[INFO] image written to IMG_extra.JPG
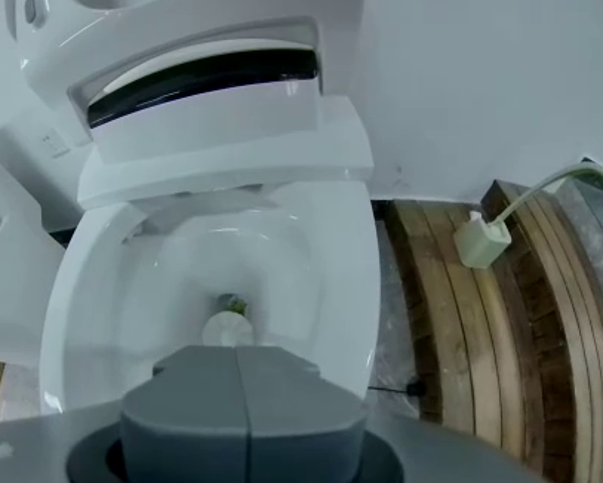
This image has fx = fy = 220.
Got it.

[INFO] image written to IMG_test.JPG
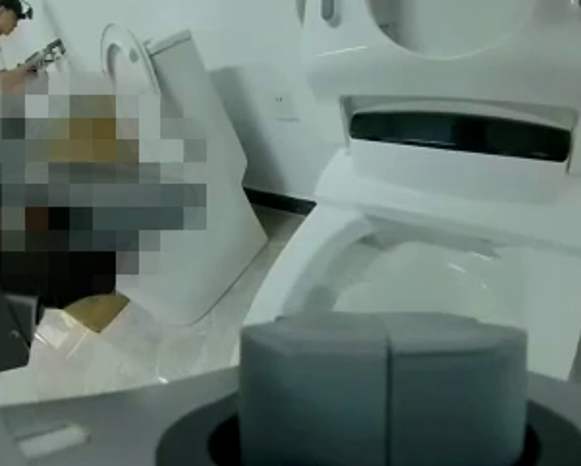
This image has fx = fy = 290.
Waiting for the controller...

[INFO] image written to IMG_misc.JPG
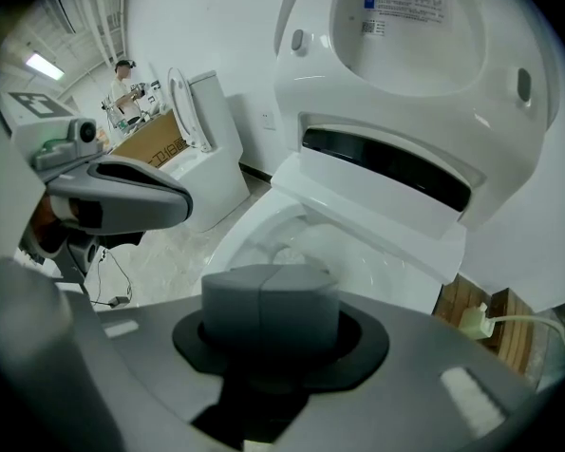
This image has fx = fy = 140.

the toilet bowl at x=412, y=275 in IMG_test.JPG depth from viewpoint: 0.472 m
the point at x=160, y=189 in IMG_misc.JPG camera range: 0.081 m
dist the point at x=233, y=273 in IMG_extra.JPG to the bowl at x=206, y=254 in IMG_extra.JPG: 0.061 m
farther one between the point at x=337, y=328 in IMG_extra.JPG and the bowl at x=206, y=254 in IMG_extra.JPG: The bowl at x=206, y=254 in IMG_extra.JPG
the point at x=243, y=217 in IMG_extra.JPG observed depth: 0.370 m
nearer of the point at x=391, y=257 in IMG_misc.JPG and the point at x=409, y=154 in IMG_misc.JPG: The point at x=409, y=154 in IMG_misc.JPG
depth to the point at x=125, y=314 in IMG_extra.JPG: 0.255 m
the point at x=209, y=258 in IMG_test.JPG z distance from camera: 0.937 m
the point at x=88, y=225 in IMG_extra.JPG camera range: 0.229 m
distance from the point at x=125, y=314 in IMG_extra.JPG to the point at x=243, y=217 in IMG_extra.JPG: 0.253 m
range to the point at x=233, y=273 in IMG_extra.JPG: 0.393 m
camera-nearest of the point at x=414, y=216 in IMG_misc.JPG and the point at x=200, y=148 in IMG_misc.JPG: The point at x=414, y=216 in IMG_misc.JPG
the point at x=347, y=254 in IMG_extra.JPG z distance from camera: 0.224 m
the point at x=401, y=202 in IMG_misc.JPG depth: 0.178 m
